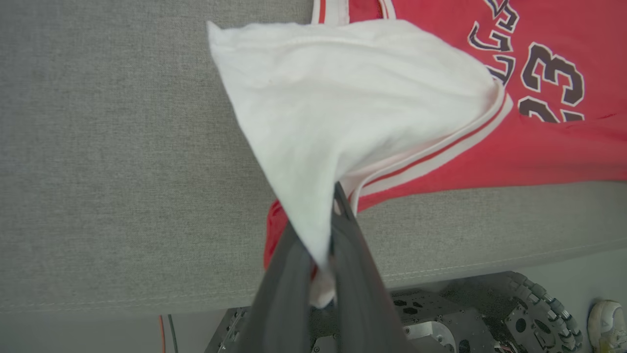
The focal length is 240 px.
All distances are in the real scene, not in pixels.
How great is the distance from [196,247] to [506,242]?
0.254 metres

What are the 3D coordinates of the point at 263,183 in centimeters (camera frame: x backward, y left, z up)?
(-16.1, 3.3, -1.1)

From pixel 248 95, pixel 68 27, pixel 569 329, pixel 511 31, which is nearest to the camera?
pixel 248 95

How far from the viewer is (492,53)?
0.192 metres

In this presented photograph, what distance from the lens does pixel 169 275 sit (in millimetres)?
155

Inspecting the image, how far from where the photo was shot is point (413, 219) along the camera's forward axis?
182 mm

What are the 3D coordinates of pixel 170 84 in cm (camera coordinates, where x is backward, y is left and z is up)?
(-15.1, 9.1, 5.3)

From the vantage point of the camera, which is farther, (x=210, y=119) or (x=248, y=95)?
(x=210, y=119)

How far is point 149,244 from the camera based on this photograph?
151mm

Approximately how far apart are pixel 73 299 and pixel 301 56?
0.684ft

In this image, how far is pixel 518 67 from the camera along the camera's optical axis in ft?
0.644

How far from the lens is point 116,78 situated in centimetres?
14.6

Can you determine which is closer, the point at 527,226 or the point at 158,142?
the point at 158,142

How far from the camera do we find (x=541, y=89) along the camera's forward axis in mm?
198

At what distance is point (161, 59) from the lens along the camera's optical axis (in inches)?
5.96

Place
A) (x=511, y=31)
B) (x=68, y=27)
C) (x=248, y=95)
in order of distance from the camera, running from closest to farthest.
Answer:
1. (x=248, y=95)
2. (x=68, y=27)
3. (x=511, y=31)

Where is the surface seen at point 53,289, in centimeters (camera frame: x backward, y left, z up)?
(-14.1, 16.5, -7.8)

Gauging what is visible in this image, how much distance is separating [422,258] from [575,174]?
0.160 m

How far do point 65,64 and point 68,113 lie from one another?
0.031 meters

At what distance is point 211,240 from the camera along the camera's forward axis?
158 millimetres

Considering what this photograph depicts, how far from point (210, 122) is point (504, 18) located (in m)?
0.257

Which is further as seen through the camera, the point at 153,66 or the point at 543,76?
the point at 543,76
